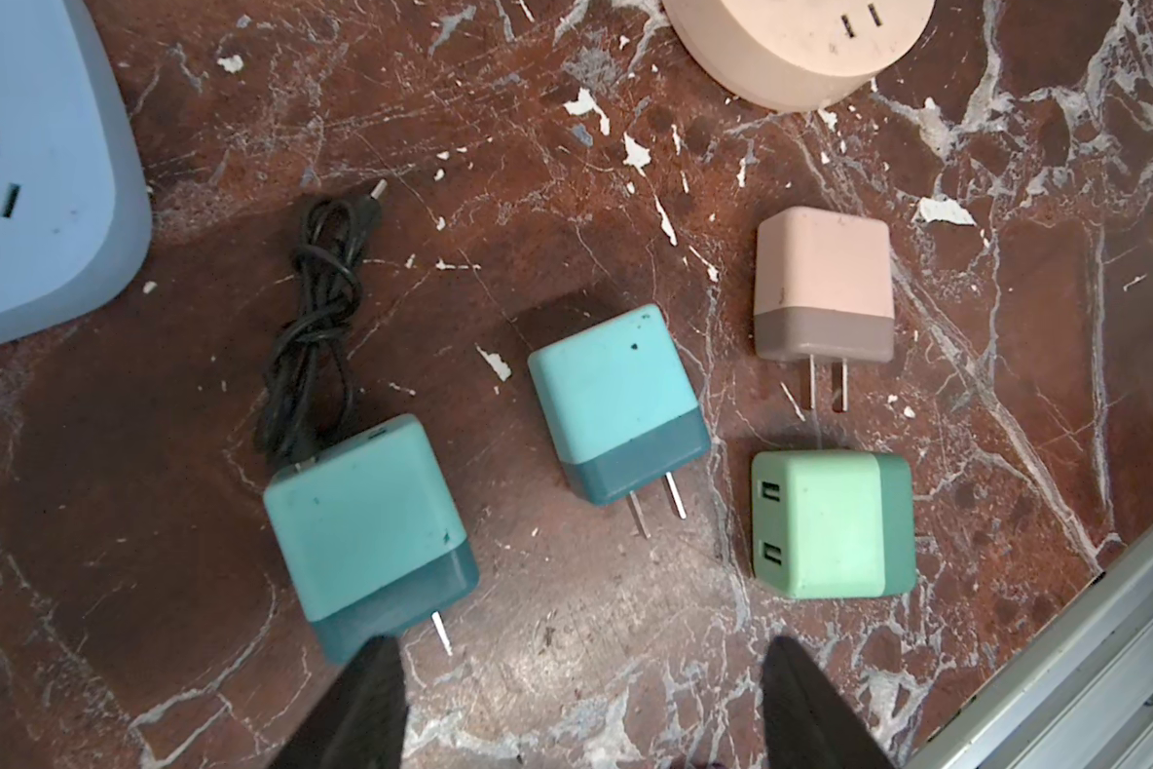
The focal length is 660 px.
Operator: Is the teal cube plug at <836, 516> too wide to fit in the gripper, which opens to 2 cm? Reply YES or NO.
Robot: YES
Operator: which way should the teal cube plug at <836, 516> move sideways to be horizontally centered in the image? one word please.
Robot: left
